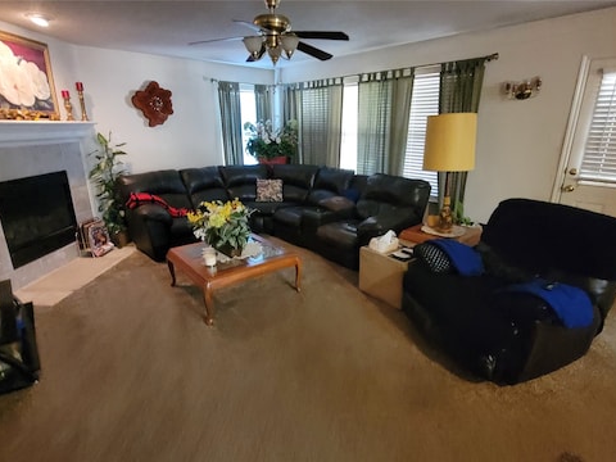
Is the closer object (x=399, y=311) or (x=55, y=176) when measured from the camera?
(x=399, y=311)

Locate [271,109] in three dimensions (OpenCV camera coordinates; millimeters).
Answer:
(-628, -2093, 5683)

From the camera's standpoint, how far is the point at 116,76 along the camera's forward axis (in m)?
4.06

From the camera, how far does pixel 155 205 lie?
150 inches

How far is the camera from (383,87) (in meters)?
4.17

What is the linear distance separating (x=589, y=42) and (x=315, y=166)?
3143mm

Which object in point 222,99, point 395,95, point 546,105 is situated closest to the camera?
point 546,105

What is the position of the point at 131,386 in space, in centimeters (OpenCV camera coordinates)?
(-104, 92, 195)

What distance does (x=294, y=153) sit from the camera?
5.38 meters

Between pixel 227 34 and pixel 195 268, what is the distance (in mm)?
2398

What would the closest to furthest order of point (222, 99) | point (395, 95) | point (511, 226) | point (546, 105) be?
point (511, 226), point (546, 105), point (395, 95), point (222, 99)

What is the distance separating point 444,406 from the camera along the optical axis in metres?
1.80

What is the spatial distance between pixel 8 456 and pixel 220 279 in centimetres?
139

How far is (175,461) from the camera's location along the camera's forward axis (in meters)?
1.51

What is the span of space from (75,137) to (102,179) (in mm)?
573

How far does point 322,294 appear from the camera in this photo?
9.87 ft

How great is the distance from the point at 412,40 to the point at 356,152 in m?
1.52

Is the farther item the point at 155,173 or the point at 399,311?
the point at 155,173

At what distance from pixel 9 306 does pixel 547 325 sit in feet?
9.88

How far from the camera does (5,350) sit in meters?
1.91

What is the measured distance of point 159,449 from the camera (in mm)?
1566

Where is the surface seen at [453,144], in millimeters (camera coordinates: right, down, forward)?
(1131, -673, 2567)

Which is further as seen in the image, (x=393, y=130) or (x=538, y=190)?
(x=393, y=130)
